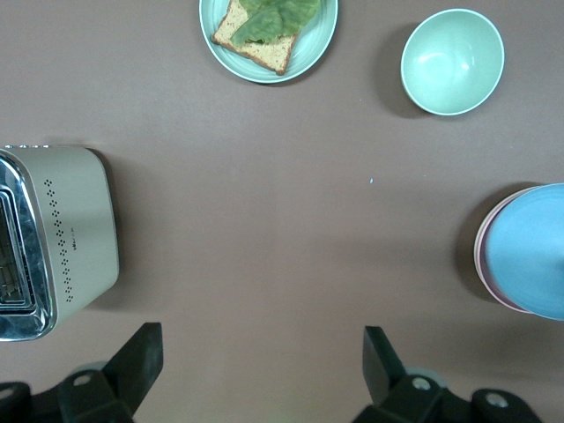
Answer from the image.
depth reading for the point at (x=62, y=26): 0.529 m
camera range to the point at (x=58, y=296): 0.443 m
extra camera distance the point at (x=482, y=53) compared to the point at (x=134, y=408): 0.345 m
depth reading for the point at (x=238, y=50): 0.496 m
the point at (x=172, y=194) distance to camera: 0.571 m
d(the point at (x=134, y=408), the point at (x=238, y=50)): 0.485 m
